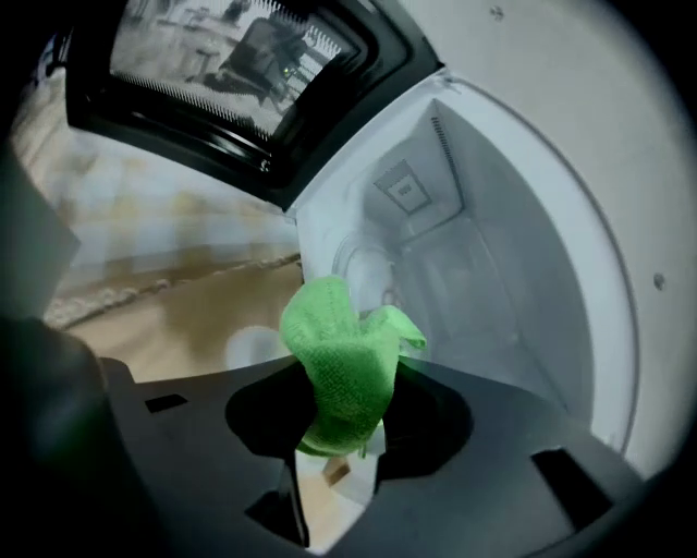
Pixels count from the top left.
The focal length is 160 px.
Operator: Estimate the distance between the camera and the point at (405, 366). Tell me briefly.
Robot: Around 7.2 centimeters.
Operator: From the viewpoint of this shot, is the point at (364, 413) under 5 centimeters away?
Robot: no
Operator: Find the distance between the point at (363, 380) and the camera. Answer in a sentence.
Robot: I'd estimate 6.7 centimeters.
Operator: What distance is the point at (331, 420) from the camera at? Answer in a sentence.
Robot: It's about 6.9 centimeters away.
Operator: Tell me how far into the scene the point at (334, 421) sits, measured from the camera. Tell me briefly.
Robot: Roughly 6.9 centimeters.
